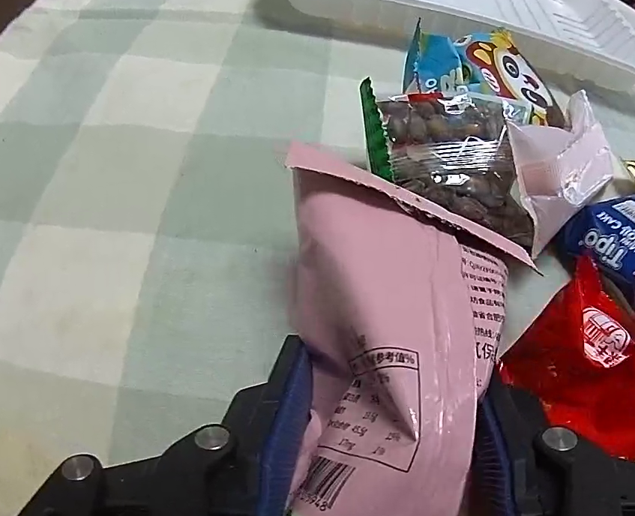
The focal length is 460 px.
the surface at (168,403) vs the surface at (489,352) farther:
the surface at (168,403)
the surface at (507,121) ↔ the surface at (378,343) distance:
8.9 cm
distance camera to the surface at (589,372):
9.3 cm
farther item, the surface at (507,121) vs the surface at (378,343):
the surface at (507,121)
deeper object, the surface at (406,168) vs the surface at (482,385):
the surface at (406,168)
